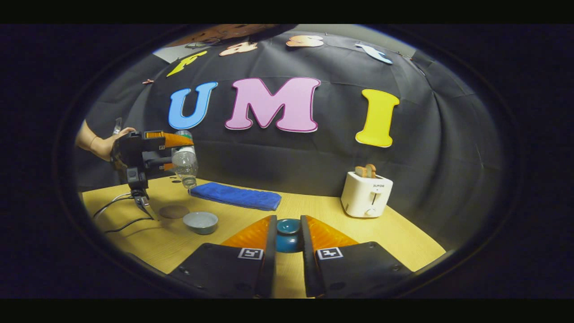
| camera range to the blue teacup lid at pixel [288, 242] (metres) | 0.11 |
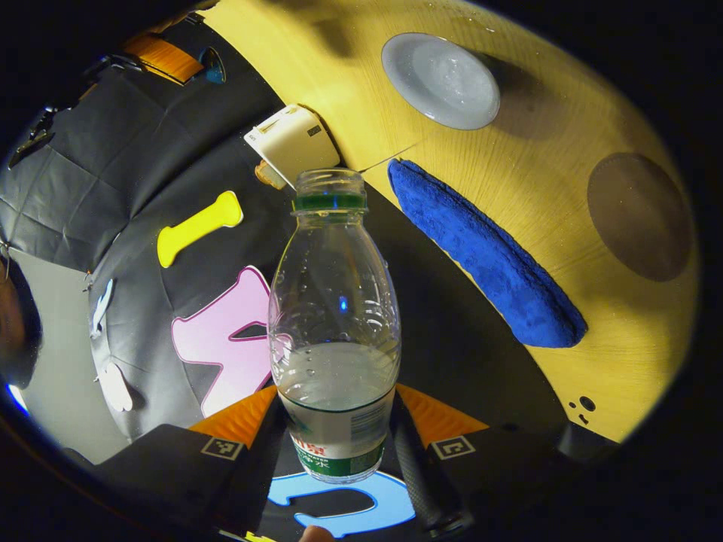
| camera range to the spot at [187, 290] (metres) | 0.48 |
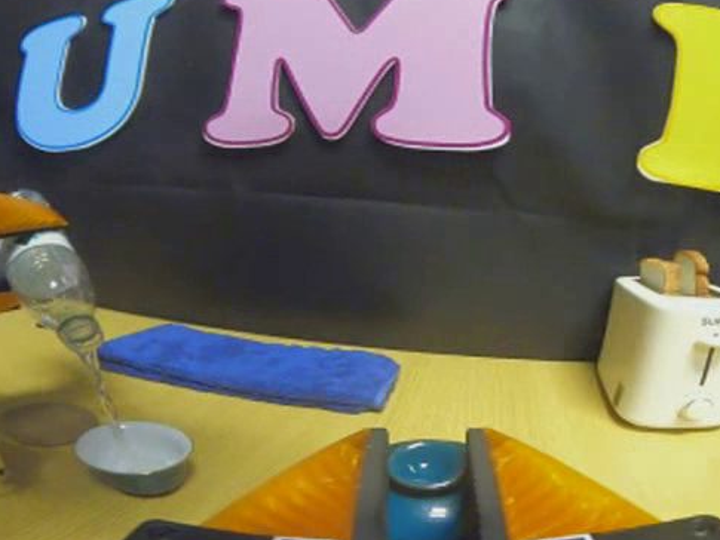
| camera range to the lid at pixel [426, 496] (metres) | 0.11 |
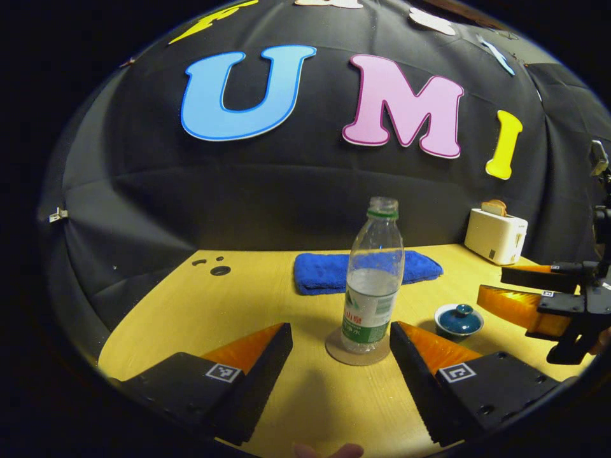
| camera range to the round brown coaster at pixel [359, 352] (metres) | 0.22 |
